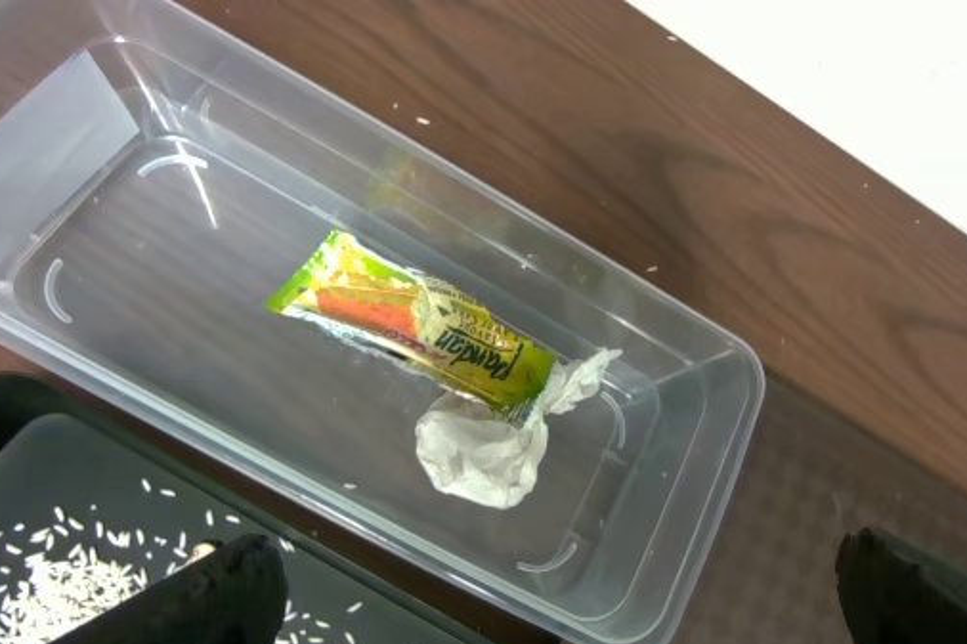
Input: Which way is the wrapper near (419, 329), left or right of the gripper jaws?
Output: Relative to the end effector, the wrapper near (419, 329) falls on the left.
Input: Approach-axis distance from fingertips to the wrapper near (419, 329), please. I need it in millimetres.
Output: The forward distance from the fingertips along the tool axis to the wrapper near (419, 329) is 199 mm.
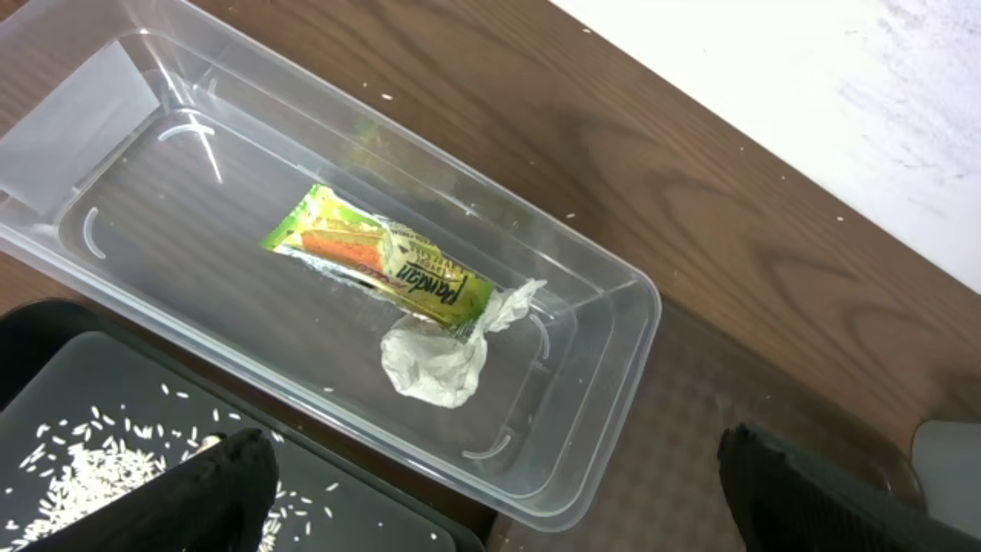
Input: Which way is the snack wrapper near (383, 264), left or right of the gripper jaws?
Output: Relative to the end effector, the snack wrapper near (383, 264) falls on the left.
Input: Approach-axis distance from fingertips to the snack wrapper near (383, 264), please. I need it in millimetres.
Output: The forward distance from the fingertips along the tool axis to the snack wrapper near (383, 264) is 198 mm.
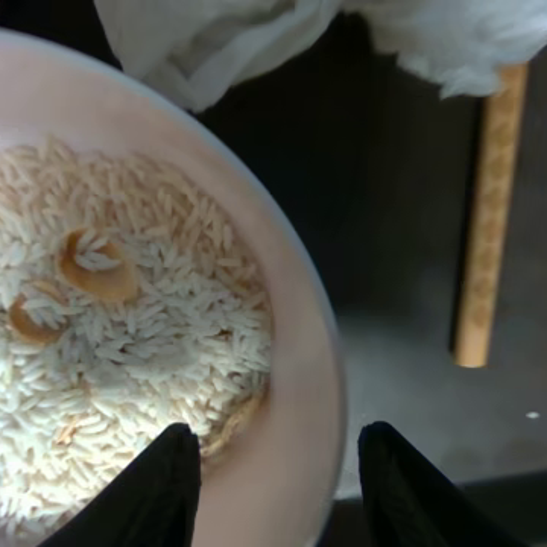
Input: Which way is the rice near (73, 365), left or right of the gripper jaws?
Output: Relative to the end effector, the rice near (73, 365) falls on the left.
Input: Approach-axis distance from fingertips to the white tissue near (240, 38), please. I need it in millimetres.
Output: The forward distance from the fingertips along the tool axis to the white tissue near (240, 38) is 33 mm.
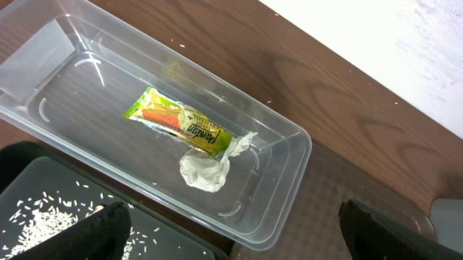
Input: Which way is the black tray near (43, 180), left or right of the gripper jaws?
Output: Relative to the end effector, the black tray near (43, 180) falls on the left.
Input: Approach-axis distance from fingertips to the yellow-green snack wrapper near (181, 123), please. I need it in millimetres.
Output: The forward distance from the fingertips along the tool axis to the yellow-green snack wrapper near (181, 123) is 199 mm.
